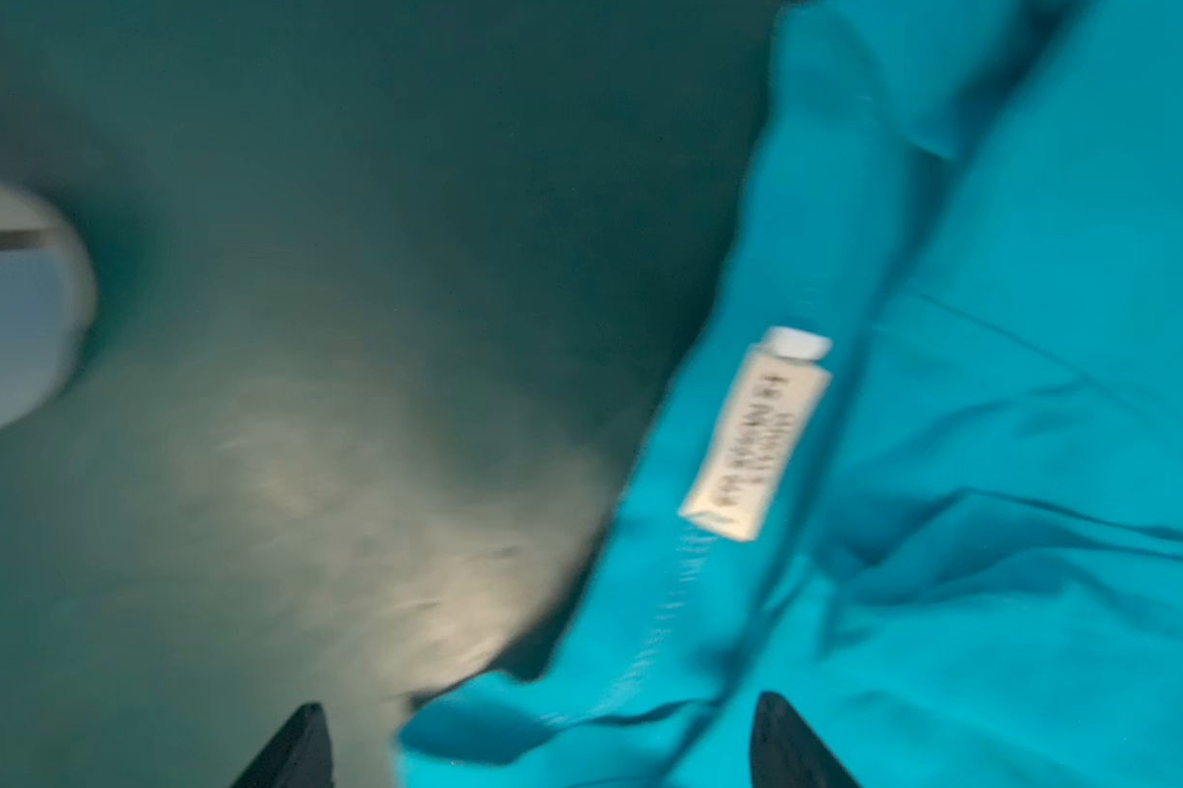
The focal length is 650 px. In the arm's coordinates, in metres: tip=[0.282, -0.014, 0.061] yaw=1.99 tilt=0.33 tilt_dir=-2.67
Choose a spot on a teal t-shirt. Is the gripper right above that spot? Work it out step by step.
Teal t-shirt: at (1097, 588)
Going straight down, the gripper lands at: (541, 521)
Gap right in the image ~ 0.111 m
Gap up in the image ~ -0.004 m
Image right, in the arm's axes = (cos(yaw), sin(yaw)) = (cos(1.99), sin(1.99)) = (-0.407, 0.913)
Image up, in the arm's axes = (-sin(yaw), cos(yaw)) = (-0.913, -0.407)
Move = gap right * image right + gap up * image up = 0.111 * (-0.407, 0.913) + (-0.004) * (-0.913, -0.407) = (-0.042, 0.103) m
New position = tip + move = (0.282, -0.014) + (-0.042, 0.103) = (0.240, 0.089) m
Distance to move = sqrt((-0.042)**2 + 0.103**2) = 0.111 m
Lined up (within 0.02 m)? 0.111 >= 0.02, so no
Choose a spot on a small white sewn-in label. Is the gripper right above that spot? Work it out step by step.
Small white sewn-in label: at (775, 390)
Going straight down, the gripper lands at: (541, 521)
Gap right in the image ~ 0.049 m
Gap up in the image ~ 0.031 m
Image right, in the arm's axes = (cos(yaw), sin(yaw)) = (cos(1.99), sin(1.99)) = (-0.407, 0.913)
Image up, in the arm's axes = (-sin(yaw), cos(yaw)) = (-0.913, -0.407)
Move = gap right * image right + gap up * image up = 0.049 * (-0.407, 0.913) + 0.031 * (-0.913, -0.407) = (-0.048, 0.032) m
New position = tip + move = (0.282, -0.014) + (-0.048, 0.032) = (0.234, 0.018) m
Distance to move = sqrt((-0.048)**2 + 0.032**2) = 0.058 m
Lined up (within 0.02 m)? 0.058 >= 0.02, so no
